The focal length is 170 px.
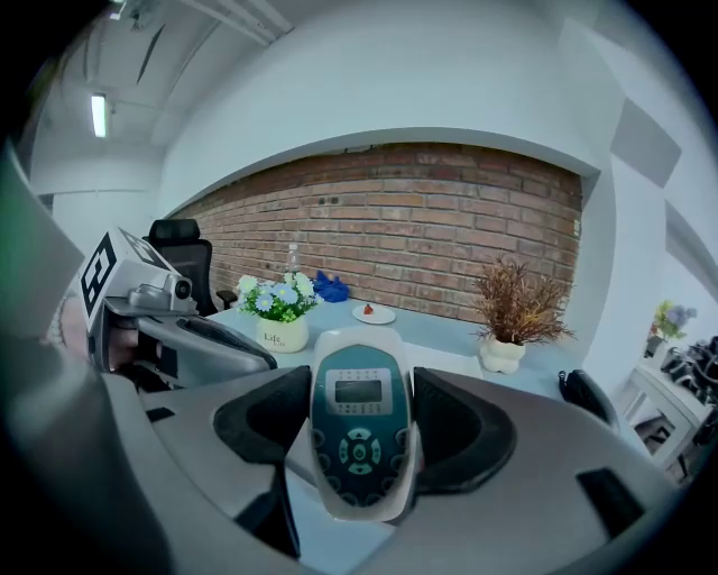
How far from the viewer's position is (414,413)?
0.256 feet

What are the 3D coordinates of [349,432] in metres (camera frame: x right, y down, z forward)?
(-0.006, 0.070, 0.067)

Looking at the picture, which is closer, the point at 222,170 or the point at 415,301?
the point at 415,301

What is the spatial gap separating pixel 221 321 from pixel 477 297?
895 mm

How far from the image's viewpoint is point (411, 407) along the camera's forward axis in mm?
75

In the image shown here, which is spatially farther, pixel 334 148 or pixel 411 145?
pixel 334 148

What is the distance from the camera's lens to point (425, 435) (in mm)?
68

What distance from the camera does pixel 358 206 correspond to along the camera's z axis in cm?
68.8

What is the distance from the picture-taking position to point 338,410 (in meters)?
0.073

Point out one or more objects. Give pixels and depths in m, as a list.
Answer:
- remote control [359, 432]: 0.067 m

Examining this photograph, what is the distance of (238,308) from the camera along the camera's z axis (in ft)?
1.021

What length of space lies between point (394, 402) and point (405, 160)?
773mm

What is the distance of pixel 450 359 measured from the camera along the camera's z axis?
0.863 feet

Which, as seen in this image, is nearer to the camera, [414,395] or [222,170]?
[414,395]

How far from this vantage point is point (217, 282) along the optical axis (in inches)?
51.32

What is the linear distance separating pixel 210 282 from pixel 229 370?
1929 mm

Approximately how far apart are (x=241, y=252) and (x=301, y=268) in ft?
1.947

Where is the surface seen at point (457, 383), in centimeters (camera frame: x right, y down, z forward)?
(4.0, 4.0, 6.0)
